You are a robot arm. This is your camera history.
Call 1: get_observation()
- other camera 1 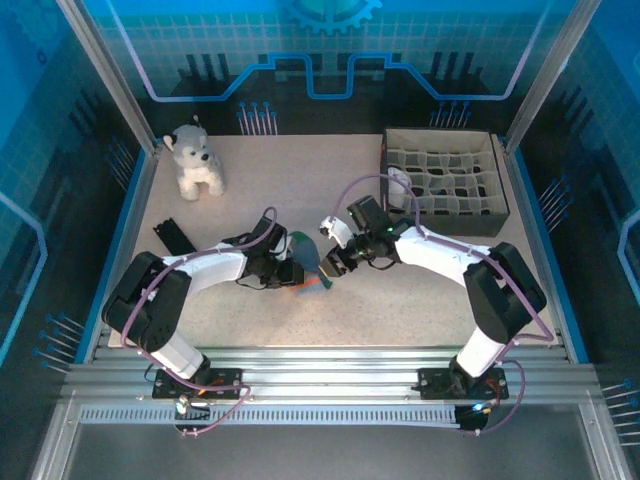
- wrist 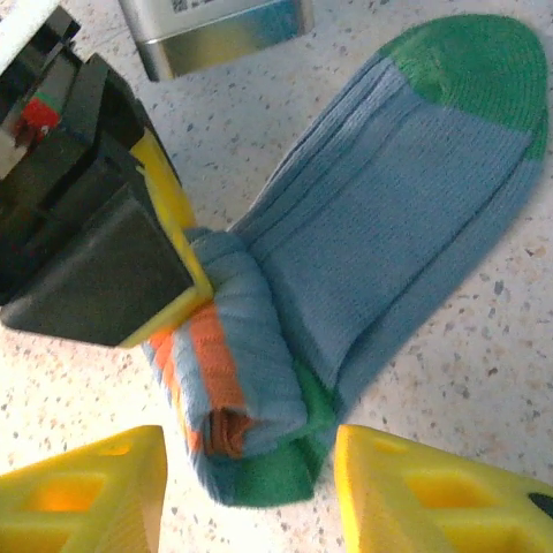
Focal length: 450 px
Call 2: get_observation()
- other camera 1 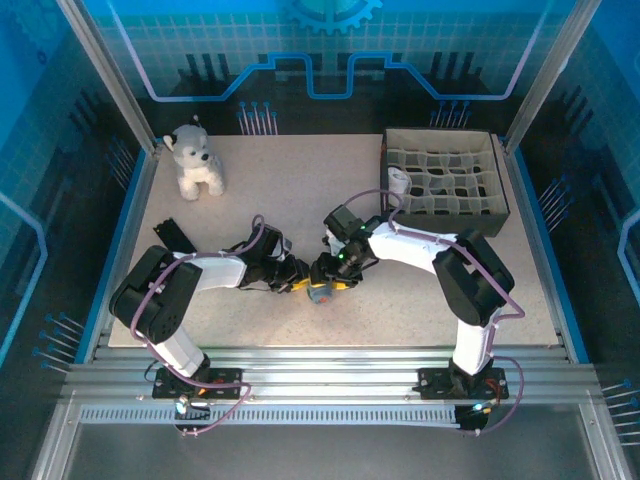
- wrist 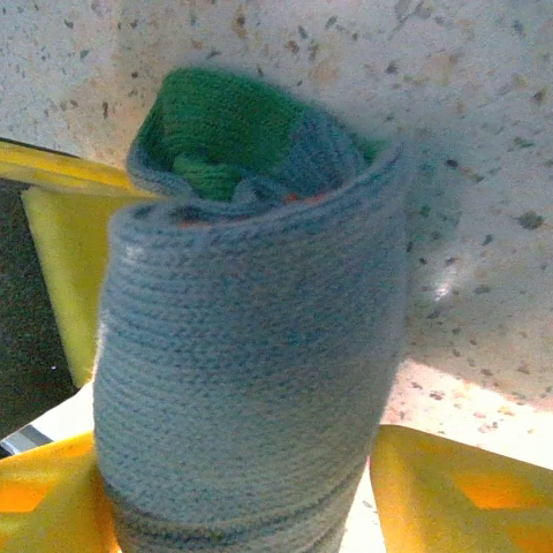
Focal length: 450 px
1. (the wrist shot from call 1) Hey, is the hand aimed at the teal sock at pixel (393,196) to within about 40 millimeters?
Nope.
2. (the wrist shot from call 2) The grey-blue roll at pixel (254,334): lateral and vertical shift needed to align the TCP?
Right 0 millimeters, up 38 millimeters.
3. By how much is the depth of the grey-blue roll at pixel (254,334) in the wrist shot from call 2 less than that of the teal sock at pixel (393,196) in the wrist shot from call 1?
113 millimeters.
